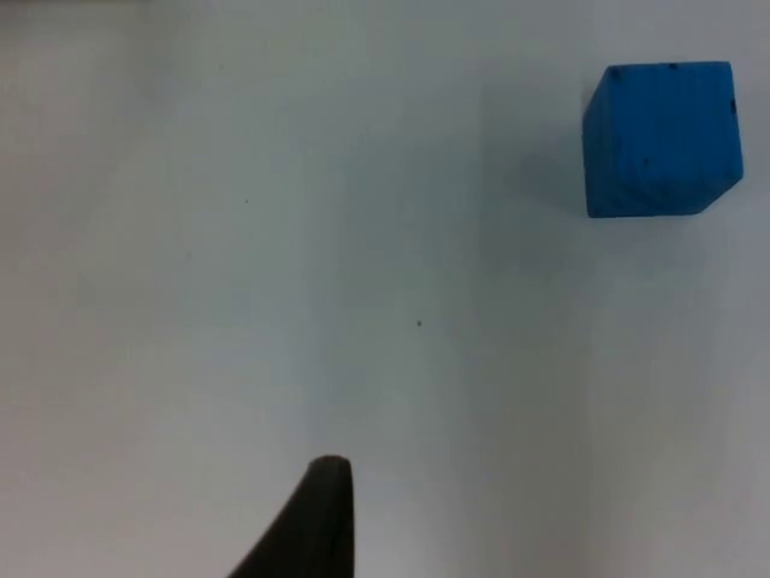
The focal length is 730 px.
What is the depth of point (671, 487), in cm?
31.1
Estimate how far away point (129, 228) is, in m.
0.35
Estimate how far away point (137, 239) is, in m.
0.35
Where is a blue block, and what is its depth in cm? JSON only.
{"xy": [662, 137], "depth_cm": 28.9}
